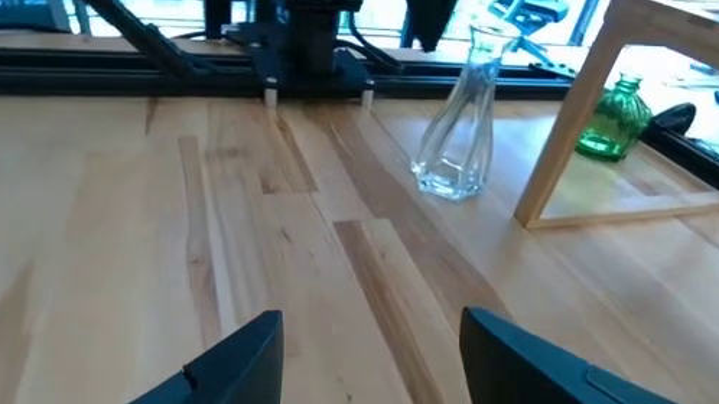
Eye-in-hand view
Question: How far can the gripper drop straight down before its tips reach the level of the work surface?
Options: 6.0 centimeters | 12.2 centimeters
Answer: 12.2 centimeters

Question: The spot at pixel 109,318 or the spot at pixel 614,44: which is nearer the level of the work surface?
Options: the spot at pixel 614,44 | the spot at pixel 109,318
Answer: the spot at pixel 109,318

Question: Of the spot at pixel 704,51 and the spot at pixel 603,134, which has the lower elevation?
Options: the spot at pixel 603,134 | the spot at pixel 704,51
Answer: the spot at pixel 603,134

